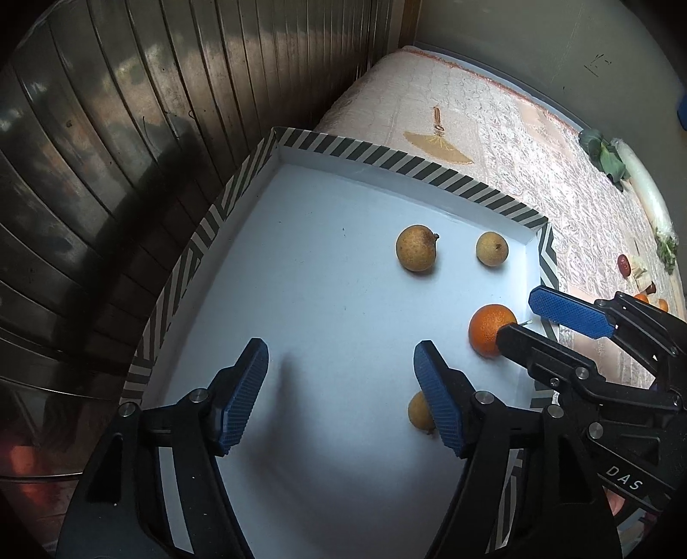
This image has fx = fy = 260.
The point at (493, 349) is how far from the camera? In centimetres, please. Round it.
Close to 13 centimetres.

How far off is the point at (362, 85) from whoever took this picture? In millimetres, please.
Somewhere near 279 millimetres.

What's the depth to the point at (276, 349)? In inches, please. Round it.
Roughly 6 inches.

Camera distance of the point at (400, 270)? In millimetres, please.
Roughly 167 millimetres from the viewpoint.

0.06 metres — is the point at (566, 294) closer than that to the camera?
No

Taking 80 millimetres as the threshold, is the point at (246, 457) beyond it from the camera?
Yes

